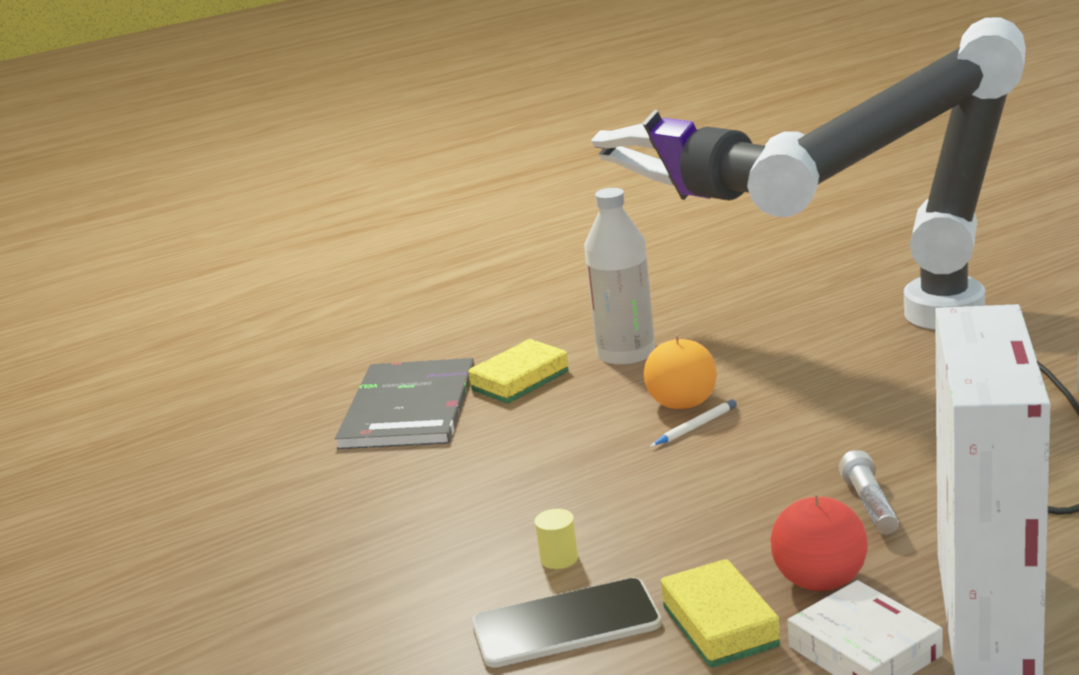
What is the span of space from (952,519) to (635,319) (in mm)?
610

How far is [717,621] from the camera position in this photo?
3.704 feet

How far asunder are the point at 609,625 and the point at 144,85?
2302 mm

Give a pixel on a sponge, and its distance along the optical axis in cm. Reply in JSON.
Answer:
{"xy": [720, 612], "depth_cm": 113.9}

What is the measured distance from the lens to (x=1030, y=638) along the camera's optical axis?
1.055 meters

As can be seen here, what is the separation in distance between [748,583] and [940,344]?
0.801 ft

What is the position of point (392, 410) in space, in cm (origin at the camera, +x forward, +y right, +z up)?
(156.0, -15.6, -7.7)

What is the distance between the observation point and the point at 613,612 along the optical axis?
1189mm

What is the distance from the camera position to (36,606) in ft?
4.323

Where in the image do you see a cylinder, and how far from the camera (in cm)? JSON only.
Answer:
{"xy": [556, 538], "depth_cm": 125.9}

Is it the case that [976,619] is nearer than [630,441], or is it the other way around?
[976,619]

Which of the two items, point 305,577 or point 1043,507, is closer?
point 1043,507

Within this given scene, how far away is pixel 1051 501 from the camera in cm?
127.5

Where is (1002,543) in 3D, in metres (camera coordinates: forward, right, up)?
(1.026, 0.323, -0.144)

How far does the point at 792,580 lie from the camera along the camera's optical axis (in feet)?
3.880

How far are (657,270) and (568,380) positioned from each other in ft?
1.017

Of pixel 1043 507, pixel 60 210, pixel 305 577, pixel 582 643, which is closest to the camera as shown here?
pixel 1043 507

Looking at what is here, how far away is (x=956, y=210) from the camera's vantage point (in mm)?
1559

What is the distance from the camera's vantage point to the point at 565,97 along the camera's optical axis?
2658 mm
